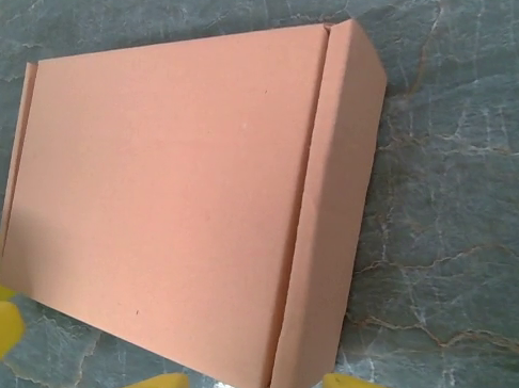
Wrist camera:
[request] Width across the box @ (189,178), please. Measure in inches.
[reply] 3.9
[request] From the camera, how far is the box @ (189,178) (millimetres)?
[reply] 129
